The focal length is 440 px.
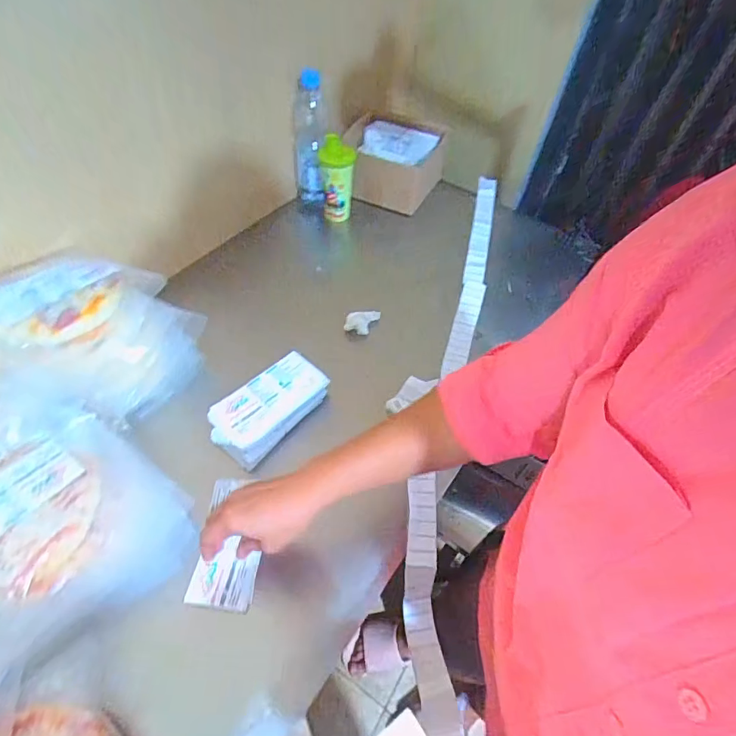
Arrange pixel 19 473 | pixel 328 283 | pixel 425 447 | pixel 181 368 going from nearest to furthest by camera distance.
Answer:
pixel 425 447 < pixel 19 473 < pixel 181 368 < pixel 328 283

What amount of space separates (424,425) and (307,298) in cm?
69.6

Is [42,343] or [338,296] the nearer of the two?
[42,343]

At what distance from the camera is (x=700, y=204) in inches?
8.02

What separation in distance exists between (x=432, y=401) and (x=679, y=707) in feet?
0.856

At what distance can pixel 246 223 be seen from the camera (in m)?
1.000

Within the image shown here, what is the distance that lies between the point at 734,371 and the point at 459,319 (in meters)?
0.593

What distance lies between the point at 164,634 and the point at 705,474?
52.3cm

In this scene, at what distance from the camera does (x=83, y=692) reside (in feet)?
1.409

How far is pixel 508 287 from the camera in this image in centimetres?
86.1

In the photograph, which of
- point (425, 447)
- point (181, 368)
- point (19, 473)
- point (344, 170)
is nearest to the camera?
point (425, 447)

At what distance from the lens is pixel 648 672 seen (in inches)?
8.00

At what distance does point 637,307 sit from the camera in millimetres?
224

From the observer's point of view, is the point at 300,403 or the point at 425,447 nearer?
the point at 425,447

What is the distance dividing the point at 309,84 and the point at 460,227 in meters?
0.454

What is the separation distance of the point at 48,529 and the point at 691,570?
49.9cm

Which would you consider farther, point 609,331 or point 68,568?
point 68,568

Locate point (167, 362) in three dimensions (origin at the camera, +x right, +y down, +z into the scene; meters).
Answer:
(-0.280, -0.008, 0.615)

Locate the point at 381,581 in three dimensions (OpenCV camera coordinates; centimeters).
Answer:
(1.5, 24.5, 50.4)

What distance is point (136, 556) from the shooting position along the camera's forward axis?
1.530ft

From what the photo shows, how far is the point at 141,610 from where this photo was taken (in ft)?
1.531

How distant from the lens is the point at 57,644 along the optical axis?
421mm

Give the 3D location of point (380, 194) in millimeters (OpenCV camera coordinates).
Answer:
(27, -371, 947)
